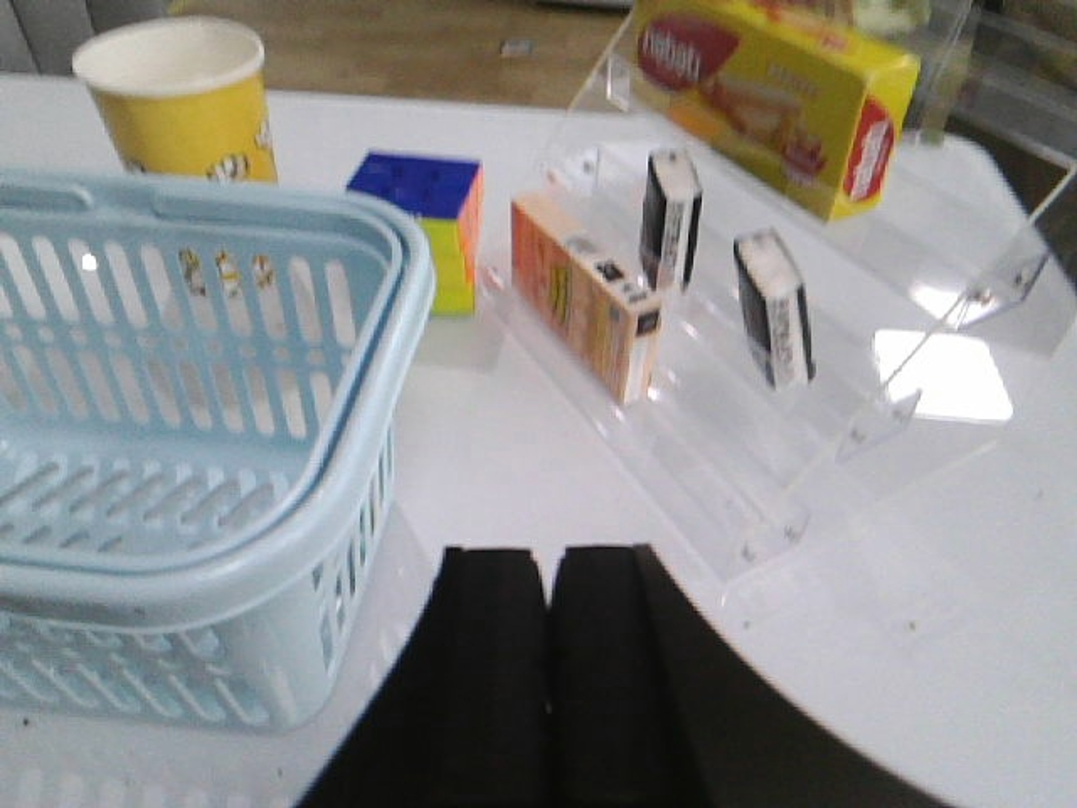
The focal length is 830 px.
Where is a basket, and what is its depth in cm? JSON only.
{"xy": [207, 340], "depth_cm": 45.2}
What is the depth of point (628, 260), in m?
0.543
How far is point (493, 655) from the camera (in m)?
0.090
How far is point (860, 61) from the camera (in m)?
0.410
